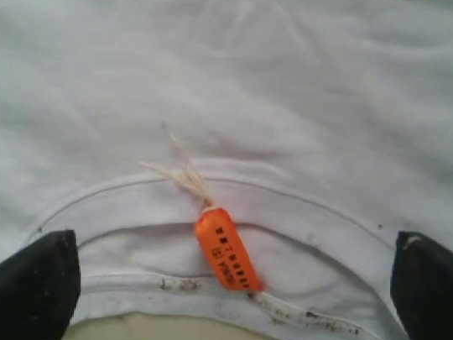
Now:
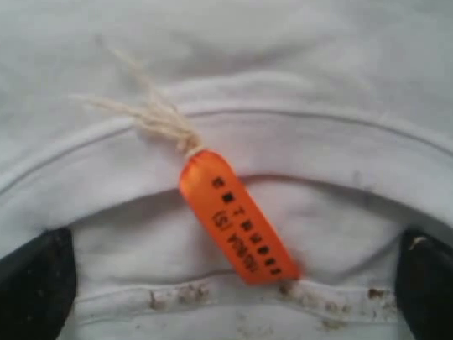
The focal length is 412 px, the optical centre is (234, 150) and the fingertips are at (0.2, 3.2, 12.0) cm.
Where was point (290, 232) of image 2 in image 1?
[261, 262]
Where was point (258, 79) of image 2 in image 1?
[259, 167]
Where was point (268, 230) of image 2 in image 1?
[246, 260]
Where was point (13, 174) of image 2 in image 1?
[89, 190]
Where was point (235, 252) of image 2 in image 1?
[222, 272]
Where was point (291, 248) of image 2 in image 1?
[259, 272]
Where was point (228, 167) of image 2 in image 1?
[228, 217]
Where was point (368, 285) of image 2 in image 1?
[307, 308]
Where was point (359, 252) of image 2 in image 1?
[304, 284]
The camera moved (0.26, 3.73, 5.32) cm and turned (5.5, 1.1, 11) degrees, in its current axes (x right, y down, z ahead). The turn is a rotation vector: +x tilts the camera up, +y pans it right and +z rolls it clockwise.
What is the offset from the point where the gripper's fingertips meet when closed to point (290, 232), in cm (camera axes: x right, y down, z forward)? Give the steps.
Match in image 1: (261, 262)
Lens distortion: small
Without the rotation = (261, 262) rotated by (-5.5, -1.1, -11) degrees = (279, 299)
Shift in y = 299 - 232 = 67 px
Pixels from centre = 299 - 150 = 149 px
Depth = (focal length × move down - pixels from centre × move ahead) / shift = (412 × 3.73 - 149 × 5.32) / 67 = (1536.76 - 792.68) / 67 = 744.08 / 67 = 11.1 cm
Right of the camera = (x - centre x) × depth / focal length = (290 - 234) × 11.1 / 412 = 1.5 cm
Down from the camera = (y - centre y) × depth / focal length = (232 - 150) × 11.1 / 412 = 2.2 cm
From the fingertips = (right, down, depth) - fingertips = (1.5, 2.2, 11.1) - (0.2, 3.2, 12.0) = (1.3, -1.0, -0.9) cm
Would the fingertips close on that exact spot? maybe
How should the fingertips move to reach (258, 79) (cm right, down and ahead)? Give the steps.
Match in image 1: (259, 167)
Lens distortion: small
Without the rotation = (259, 167) rotated by (-5.5, -1.1, -11) degrees = (258, 202)
Shift in y = 202 - 79 = 123 px
Pixels from centre = 202 - 150 = 52 px
Depth = (focal length × move down - pixels from centre × move ahead) / shift = (412 × 3.73 - 52 × 5.32) / 123 = (1536.76 - 276.64) / 123 = 1260.12 / 123 = 10.2 cm
Right of the camera = (x - centre x) × depth / focal length = (258 - 234) × 10.2 / 412 = 0.6 cm
Down from the camera = (y - centre y) × depth / focal length = (79 - 150) × 10.2 / 412 = -1.8 cm
From the fingertips = (right, down, depth) - fingertips = (0.6, -1.8, 10.2) - (0.2, 3.2, 12.0) = (0.4, -5.0, -1.8) cm
Would the fingertips close on that exact spot? no
